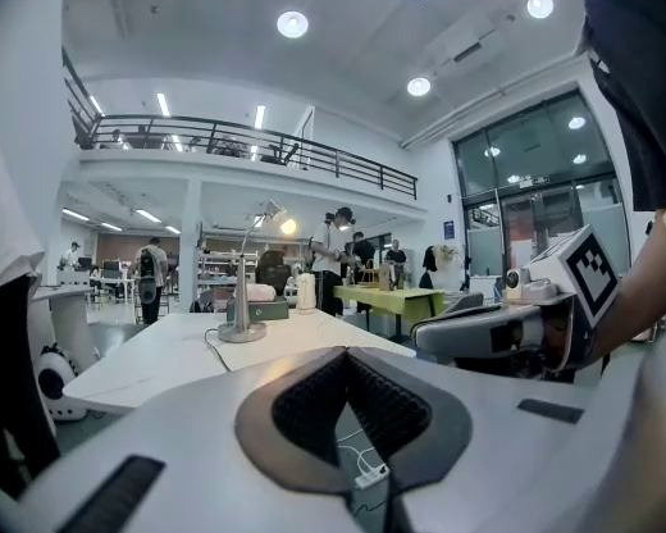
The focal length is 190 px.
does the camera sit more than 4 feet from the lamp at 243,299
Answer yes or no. no
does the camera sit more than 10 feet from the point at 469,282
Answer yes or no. yes
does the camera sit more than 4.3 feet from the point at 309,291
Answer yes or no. no
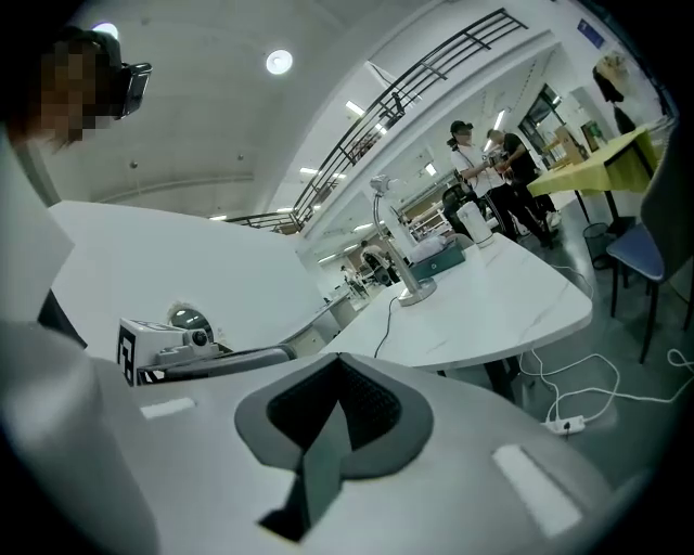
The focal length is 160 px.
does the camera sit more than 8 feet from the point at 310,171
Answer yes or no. yes
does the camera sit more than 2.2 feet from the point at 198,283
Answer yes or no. yes
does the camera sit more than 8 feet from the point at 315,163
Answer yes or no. yes
